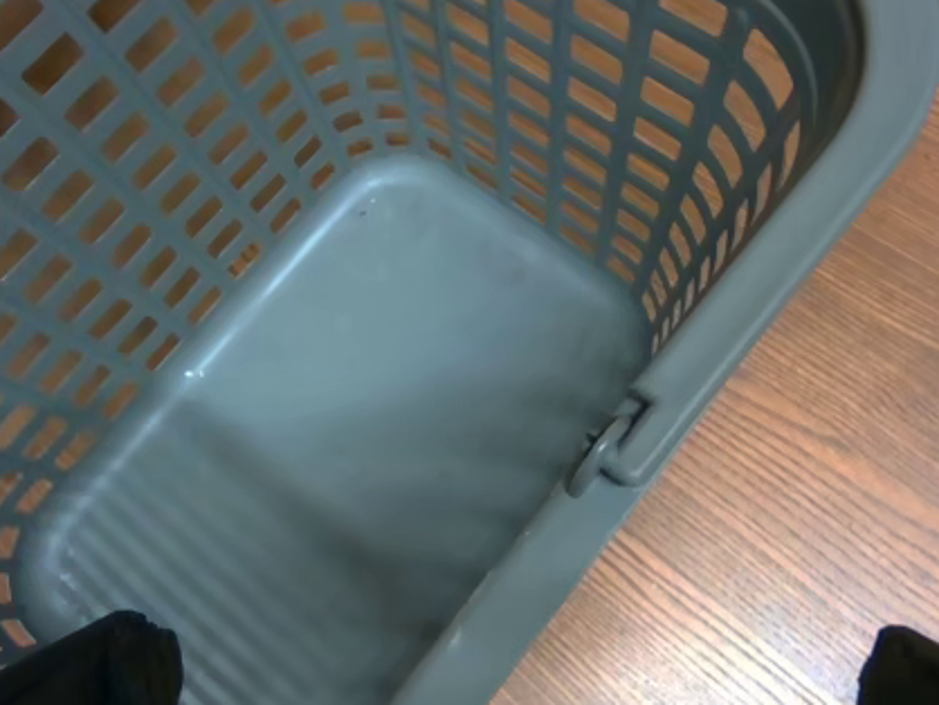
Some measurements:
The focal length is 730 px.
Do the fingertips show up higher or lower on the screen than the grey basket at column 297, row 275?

Lower

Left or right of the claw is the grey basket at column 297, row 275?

Left

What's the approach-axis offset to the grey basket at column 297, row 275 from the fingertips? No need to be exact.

37 centimeters

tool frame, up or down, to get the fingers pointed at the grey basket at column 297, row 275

Down

